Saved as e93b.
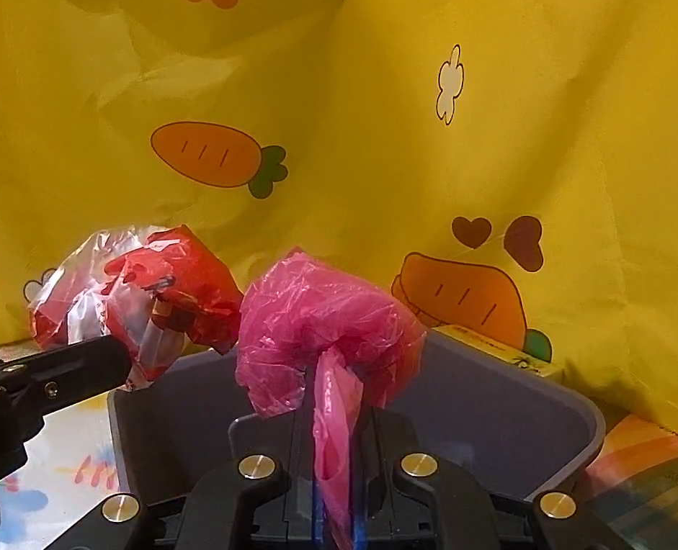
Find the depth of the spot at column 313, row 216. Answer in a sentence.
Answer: The depth is 56.5 cm.
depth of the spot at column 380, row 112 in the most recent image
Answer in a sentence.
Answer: The spot at column 380, row 112 in the most recent image sits about 46.7 cm away.
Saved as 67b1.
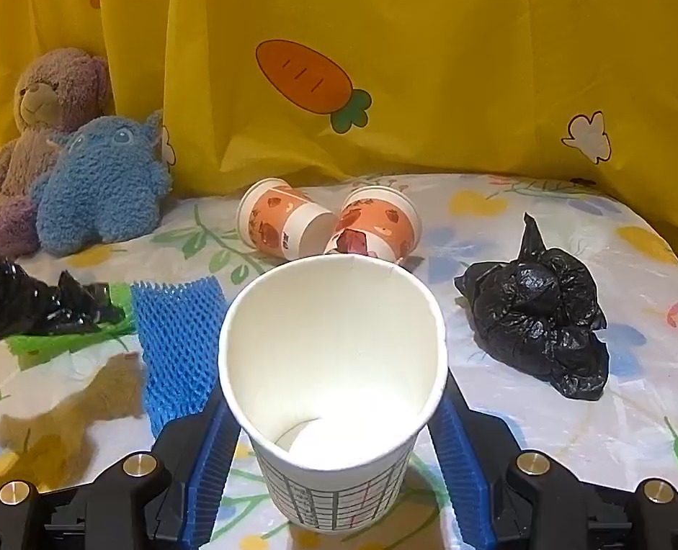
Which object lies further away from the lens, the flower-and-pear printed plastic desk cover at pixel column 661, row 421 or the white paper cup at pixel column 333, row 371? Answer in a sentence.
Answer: The flower-and-pear printed plastic desk cover is the farther one.
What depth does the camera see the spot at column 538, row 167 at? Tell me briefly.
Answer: Roughly 46.6 cm.
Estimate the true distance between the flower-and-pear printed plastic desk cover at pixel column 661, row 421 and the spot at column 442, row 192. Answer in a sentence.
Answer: The distance is about 34.1 cm.
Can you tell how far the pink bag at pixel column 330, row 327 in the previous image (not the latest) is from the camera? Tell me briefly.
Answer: 11.8 cm.
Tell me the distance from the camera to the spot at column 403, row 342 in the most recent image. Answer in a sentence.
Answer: It's 12.7 cm away.
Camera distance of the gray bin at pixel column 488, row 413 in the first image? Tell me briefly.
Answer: About 27.7 cm from the camera.
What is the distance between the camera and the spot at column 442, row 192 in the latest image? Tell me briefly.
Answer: Maybe 47.7 cm.
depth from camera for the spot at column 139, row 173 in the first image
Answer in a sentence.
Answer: The spot at column 139, row 173 in the first image sits about 49.2 cm away.
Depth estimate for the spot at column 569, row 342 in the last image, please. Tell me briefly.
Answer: Depth: 22.8 cm.
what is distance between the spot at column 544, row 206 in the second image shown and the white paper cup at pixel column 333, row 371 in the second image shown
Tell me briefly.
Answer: ~36.3 cm
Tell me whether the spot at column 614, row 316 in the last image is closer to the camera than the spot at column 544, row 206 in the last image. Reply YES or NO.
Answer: YES
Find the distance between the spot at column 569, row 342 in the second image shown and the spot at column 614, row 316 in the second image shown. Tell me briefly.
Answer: roughly 8.7 cm
